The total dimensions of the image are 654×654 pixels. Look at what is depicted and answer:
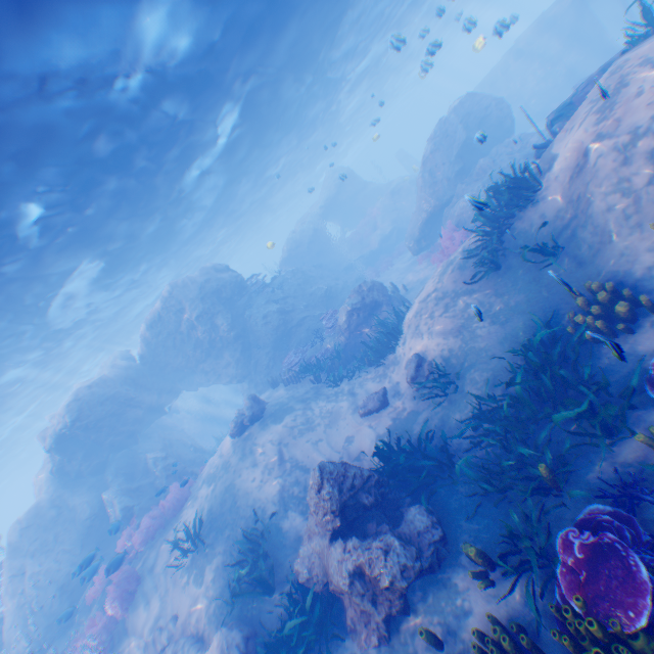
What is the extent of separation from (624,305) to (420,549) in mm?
5742

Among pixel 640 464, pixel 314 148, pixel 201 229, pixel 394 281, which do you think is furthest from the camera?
pixel 314 148

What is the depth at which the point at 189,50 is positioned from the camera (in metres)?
10.4

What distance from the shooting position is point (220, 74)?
12500 millimetres

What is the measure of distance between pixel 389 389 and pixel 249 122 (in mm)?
15952

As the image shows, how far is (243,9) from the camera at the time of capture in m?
10.8

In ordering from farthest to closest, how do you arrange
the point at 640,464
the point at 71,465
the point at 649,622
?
the point at 71,465 > the point at 640,464 > the point at 649,622

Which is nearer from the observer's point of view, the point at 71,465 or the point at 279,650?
the point at 279,650

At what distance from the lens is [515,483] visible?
5.79 m

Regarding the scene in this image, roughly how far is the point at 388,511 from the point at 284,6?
17201 mm

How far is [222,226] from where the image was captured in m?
30.0

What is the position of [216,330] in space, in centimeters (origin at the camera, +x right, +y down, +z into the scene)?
(-666, 21, 1966)

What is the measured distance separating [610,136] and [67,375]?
37530mm

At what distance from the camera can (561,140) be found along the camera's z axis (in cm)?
808

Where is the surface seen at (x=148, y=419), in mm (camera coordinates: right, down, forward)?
(-10582, 5488, 19406)

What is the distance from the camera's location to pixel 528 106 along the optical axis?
2761cm

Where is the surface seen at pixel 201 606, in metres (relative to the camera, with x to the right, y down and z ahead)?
(-3.52, 7.86, 9.20)

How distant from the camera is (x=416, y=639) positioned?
539cm

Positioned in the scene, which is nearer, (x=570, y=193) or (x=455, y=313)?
(x=570, y=193)

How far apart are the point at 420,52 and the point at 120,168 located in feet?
132

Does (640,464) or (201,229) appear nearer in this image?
(640,464)

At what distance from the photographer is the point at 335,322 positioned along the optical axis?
17.0m

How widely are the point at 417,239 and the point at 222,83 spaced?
12.9 metres
